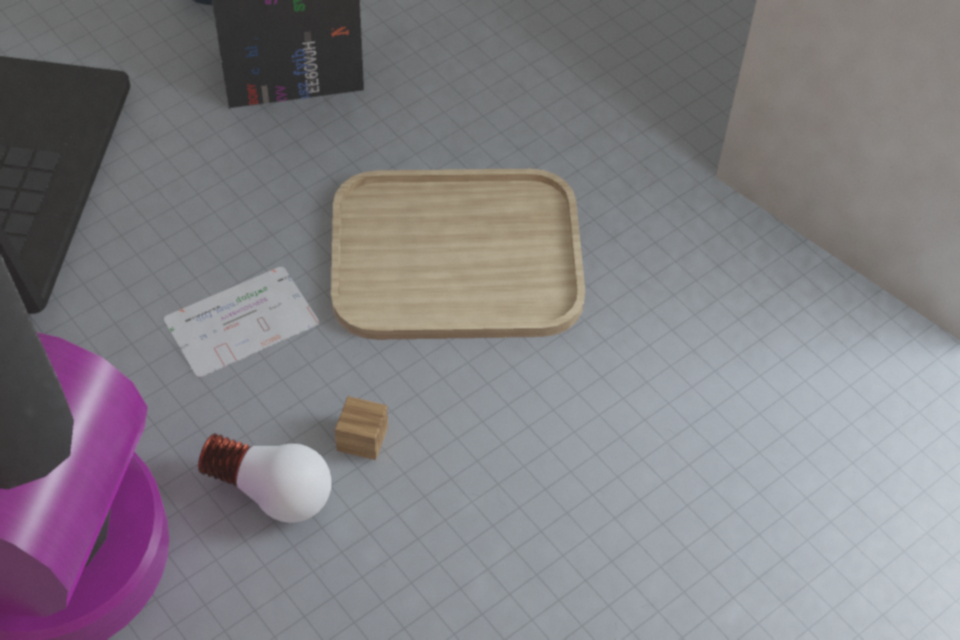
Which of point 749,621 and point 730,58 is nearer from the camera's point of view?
point 749,621

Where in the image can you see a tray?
(456, 254)

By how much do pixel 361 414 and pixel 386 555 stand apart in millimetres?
86

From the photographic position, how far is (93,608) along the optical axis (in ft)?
2.71

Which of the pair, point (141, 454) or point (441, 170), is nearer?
point (141, 454)

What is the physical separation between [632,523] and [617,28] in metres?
0.42

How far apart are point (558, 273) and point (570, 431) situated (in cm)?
12.0

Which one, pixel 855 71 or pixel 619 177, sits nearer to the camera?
pixel 855 71

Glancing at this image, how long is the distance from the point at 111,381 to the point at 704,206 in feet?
1.44

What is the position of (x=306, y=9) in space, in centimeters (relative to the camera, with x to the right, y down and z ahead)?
(-11.7, -21.0, 103.1)

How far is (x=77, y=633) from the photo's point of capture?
2.706 ft

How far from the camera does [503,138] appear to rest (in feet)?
3.55

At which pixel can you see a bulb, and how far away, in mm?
[270, 475], 868 mm

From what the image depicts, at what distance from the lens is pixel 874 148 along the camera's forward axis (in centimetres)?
93.9

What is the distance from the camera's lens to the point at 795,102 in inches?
37.95

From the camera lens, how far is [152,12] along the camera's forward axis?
1147 mm

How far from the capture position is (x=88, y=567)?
839 mm

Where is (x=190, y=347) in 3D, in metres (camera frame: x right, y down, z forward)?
(-0.184, 0.017, 0.968)

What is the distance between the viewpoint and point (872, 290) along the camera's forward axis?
3.319 ft
